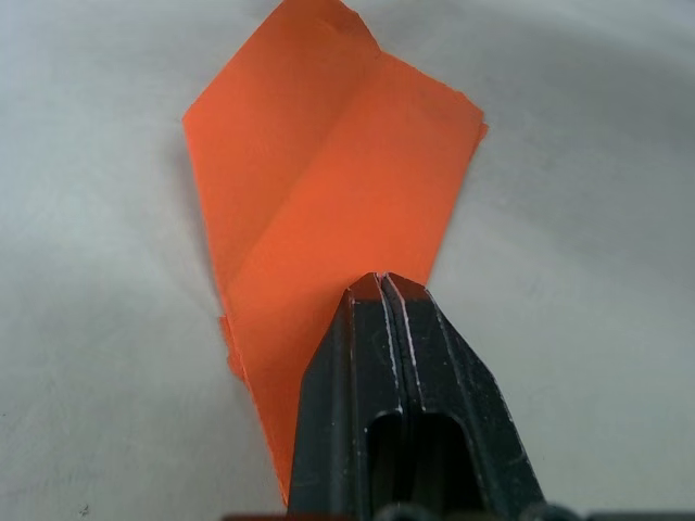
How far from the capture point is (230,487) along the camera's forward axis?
8.0cm

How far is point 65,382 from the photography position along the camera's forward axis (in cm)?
8.6

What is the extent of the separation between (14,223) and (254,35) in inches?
3.29

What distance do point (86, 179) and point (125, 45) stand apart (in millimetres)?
54

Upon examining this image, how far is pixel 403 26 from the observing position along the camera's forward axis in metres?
0.167

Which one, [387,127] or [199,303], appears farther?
[387,127]

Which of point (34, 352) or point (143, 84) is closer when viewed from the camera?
point (34, 352)

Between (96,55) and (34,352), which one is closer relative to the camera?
(34,352)

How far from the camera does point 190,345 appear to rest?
92mm

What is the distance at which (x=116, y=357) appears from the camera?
9.0 centimetres

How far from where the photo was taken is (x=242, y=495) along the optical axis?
0.080m

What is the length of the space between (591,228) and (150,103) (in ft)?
0.453

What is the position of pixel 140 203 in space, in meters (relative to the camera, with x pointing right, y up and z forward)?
(-0.053, 0.014, 0.108)

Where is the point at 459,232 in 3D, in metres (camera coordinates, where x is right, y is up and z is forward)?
(0.031, 0.007, 0.118)

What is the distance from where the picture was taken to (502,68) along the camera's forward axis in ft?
0.541

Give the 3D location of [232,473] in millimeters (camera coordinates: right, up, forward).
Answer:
(-22, -41, 81)

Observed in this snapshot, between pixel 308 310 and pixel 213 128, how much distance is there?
54 mm

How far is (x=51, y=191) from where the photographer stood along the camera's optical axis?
10.6 cm

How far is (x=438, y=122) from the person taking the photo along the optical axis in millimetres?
130

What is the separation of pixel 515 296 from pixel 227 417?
7.9cm

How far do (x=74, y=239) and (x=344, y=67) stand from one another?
0.090 metres
